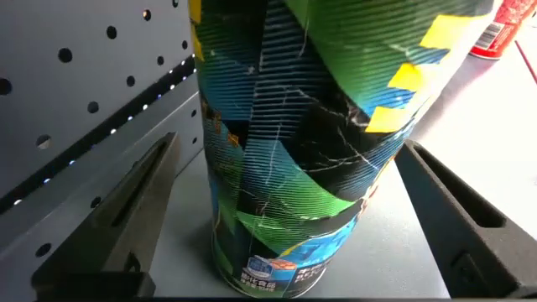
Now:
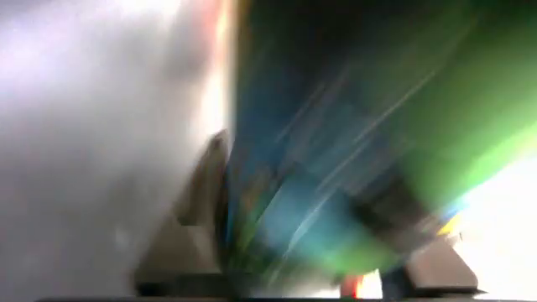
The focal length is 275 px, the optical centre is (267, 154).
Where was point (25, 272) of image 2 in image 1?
out of view
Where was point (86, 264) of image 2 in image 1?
out of view
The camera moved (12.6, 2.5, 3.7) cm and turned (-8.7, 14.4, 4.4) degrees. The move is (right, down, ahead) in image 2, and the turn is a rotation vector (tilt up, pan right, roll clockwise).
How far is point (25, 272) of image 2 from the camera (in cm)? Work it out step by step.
In image 1: out of view, so can't triangulate
Estimated depth: about 11.3 cm
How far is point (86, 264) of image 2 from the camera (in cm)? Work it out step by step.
In image 1: out of view, so can't triangulate
Estimated depth: about 12.1 cm
